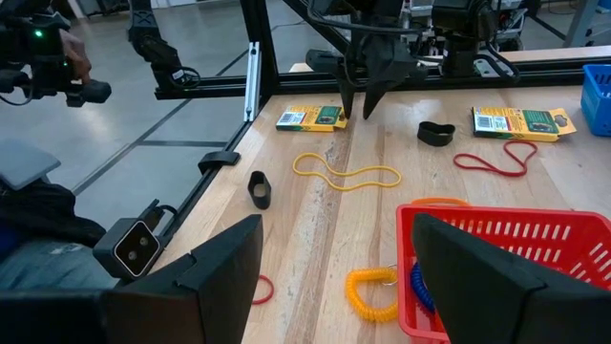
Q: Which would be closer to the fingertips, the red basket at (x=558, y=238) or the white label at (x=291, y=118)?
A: The red basket
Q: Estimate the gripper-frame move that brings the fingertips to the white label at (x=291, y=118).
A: 0.038 m to the left, 0.044 m down, 0.434 m forward
